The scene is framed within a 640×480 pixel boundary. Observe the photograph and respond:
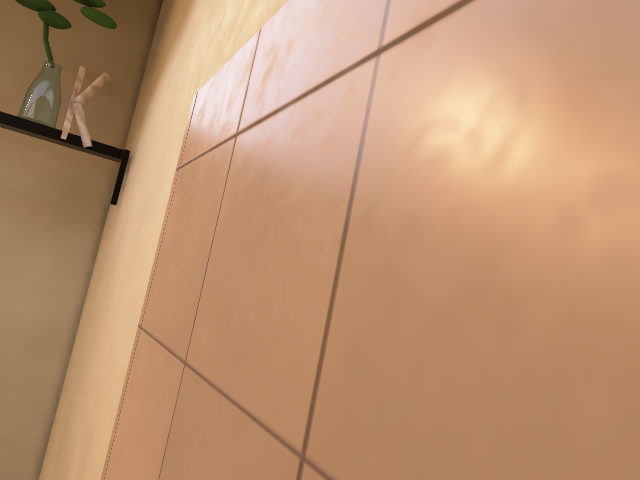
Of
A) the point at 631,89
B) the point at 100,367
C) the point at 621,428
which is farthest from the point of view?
the point at 100,367

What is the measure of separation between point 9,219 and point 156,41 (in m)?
0.880

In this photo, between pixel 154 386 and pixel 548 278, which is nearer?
pixel 548 278

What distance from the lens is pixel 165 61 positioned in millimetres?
1465

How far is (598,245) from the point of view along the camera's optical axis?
150 millimetres

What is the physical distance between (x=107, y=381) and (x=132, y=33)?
1.519 m

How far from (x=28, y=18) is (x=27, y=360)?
1.287m

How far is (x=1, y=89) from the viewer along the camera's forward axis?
1.693 meters

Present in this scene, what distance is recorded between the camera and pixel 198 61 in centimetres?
100.4

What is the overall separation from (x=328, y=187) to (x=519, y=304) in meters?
0.166

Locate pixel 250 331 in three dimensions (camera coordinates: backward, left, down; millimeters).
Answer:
(-360, 54, 71)

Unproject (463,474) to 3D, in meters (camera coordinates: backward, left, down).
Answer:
(-0.172, -0.054, 0.088)

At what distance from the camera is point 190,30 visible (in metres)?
1.192

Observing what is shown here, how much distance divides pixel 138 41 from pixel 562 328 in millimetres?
2161

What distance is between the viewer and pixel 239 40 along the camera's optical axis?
2.466ft

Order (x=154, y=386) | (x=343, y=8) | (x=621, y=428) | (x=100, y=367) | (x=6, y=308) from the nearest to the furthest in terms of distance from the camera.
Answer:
(x=621, y=428) → (x=343, y=8) → (x=154, y=386) → (x=100, y=367) → (x=6, y=308)

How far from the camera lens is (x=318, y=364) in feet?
0.885

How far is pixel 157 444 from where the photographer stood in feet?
1.609

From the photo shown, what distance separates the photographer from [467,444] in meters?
0.174

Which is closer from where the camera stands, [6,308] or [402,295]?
[402,295]

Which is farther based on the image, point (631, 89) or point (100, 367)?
point (100, 367)

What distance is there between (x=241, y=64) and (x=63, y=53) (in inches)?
63.73

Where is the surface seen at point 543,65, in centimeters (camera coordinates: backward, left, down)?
(-18.5, -9.0, -7.0)
